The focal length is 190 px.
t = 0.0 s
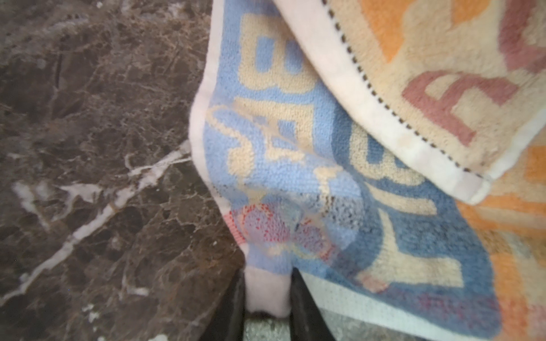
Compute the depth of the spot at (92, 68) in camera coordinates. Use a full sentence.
Along the camera's viewing axis, the spot at (92, 68) is 0.099 meters out.
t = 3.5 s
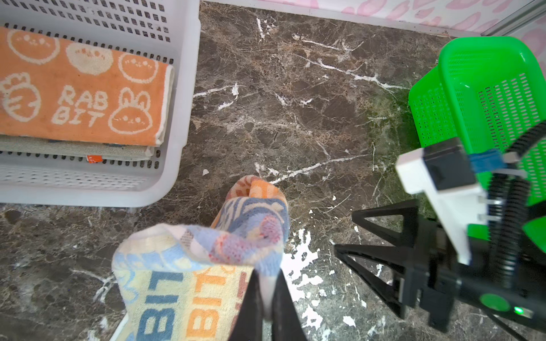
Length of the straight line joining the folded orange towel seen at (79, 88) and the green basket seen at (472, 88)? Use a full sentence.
In the real scene, the folded orange towel seen at (79, 88) and the green basket seen at (472, 88) are separated by 0.766 meters, point to point.
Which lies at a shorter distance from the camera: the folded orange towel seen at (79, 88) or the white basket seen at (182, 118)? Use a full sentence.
Measured from the camera, the closer of the folded orange towel seen at (79, 88) and the white basket seen at (182, 118) is the white basket.
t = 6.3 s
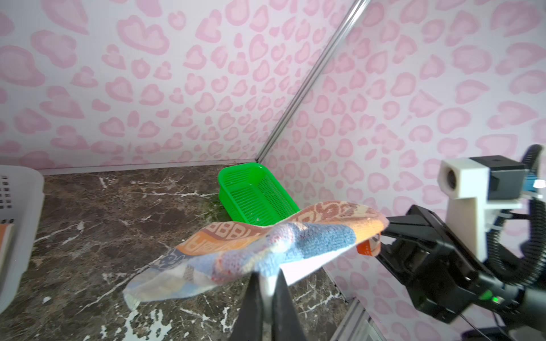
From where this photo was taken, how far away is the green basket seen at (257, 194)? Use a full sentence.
Along the camera's viewing axis, the green basket seen at (257, 194) is 0.831 meters out.
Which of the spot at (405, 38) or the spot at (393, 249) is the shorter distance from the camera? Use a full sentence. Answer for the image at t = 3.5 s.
Of the spot at (405, 38) and the spot at (393, 249), the shallower in depth is the spot at (393, 249).
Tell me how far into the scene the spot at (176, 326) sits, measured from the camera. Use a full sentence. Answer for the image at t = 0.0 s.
The distance between the lens and the spot at (176, 326) is 0.099 meters.
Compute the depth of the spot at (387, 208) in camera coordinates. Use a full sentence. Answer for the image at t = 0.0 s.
The camera is separated from the spot at (387, 208) by 0.092 meters.
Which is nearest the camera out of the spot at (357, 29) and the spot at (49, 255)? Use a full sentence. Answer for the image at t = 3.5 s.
Of the spot at (49, 255) and the spot at (357, 29), the one nearer the lens is the spot at (49, 255).
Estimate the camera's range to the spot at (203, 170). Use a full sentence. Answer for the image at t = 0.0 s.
The camera is separated from the spot at (203, 170) by 0.096 meters.
